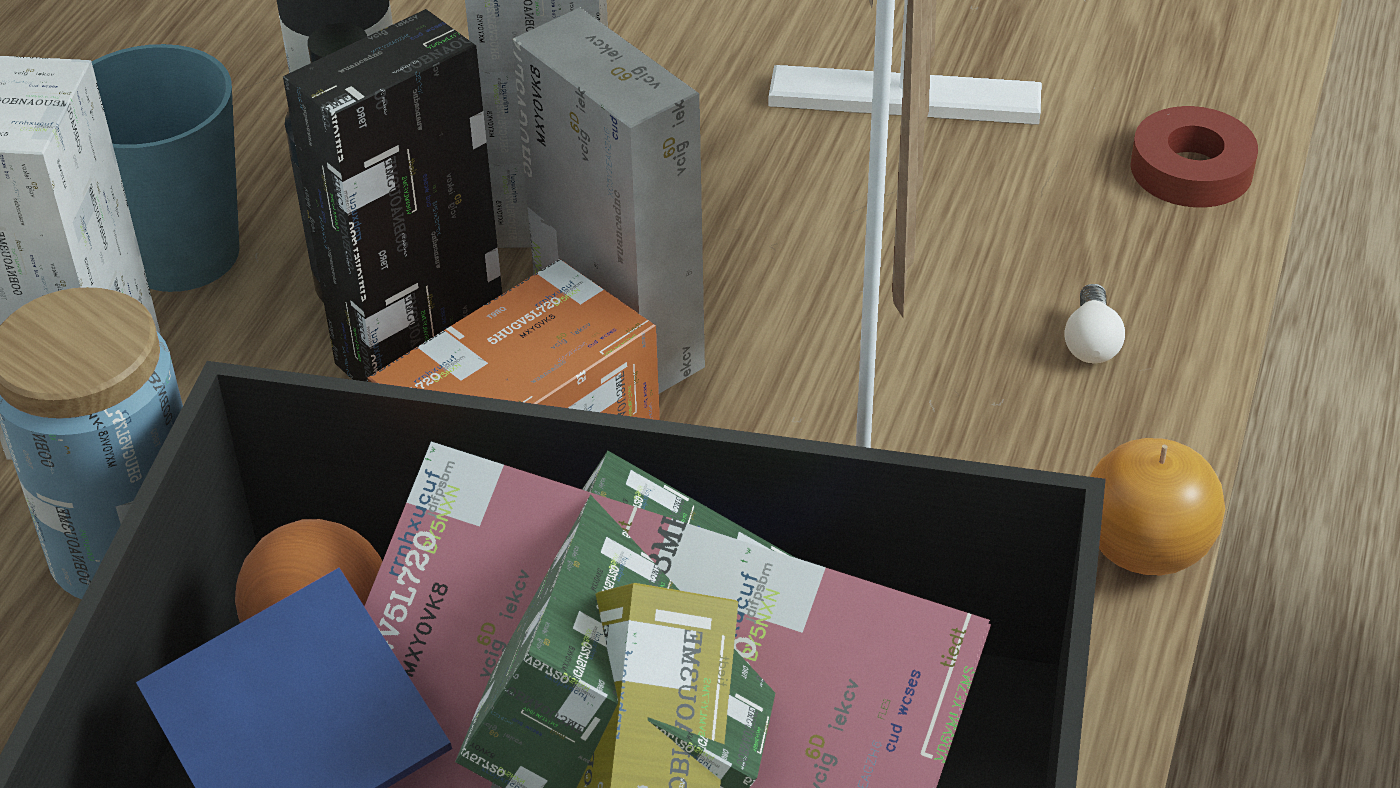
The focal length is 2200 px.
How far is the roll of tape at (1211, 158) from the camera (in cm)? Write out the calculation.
Real size ≈ 6.8 cm
Edges: (1133, 146), (1254, 166)
Apparent size = √((1254 − 1133)² + (166 − 146)²) = 123 px
Depth = focal length × real size ÷ apparent size = 2200 × 6.8 ÷ 123 = 121.6 cm
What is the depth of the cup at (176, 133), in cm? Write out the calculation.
Real size ≈ 13.1 cm
Edges: (154, 44), (214, 280)
Apparent size = √((214 − 154)² + (280 − 44)²) = 244 px
Depth = focal length × real size ÷ apparent size = 2200 × 13.1 ÷ 244 = 118.1 cm
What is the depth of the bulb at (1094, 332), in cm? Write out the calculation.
Real size ≈ 3.1 cm
Edges: (1080, 307), (1109, 359)
Apparent size = √((1109 − 1080)² + (359 − 307)²) = 60 px
Depth = focal length × real size ÷ apparent size = 2200 × 3.1 ÷ 60 = 113.7 cm
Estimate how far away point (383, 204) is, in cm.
106.0
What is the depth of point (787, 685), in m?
0.86
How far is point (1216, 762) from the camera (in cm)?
173.0
